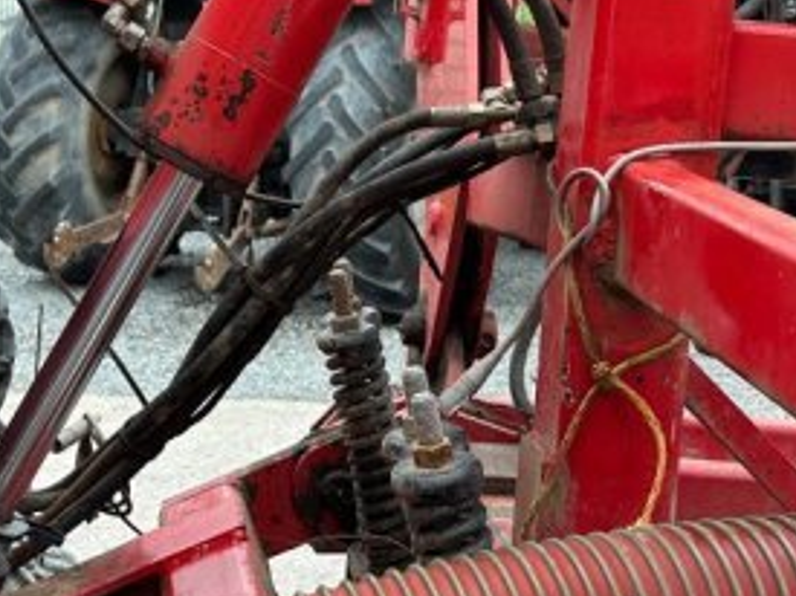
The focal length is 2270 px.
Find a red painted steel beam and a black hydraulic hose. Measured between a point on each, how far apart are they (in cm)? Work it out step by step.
Red painted steel beam: at (641, 33), depth ~ 188.9 cm
Black hydraulic hose: at (261, 316), depth ~ 214.5 cm
Offset across the image ~ 40.8 cm
Depth offset = 214.5 - 188.9 = 25.6 cm
Straight-line distance = sqrt(offset across the image**2 + depth offset**2) = sqrt(40.8**2 + 25.6**2) = 48.2 cm
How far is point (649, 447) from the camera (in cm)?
189.6
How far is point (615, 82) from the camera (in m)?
1.89
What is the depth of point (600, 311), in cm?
186.3
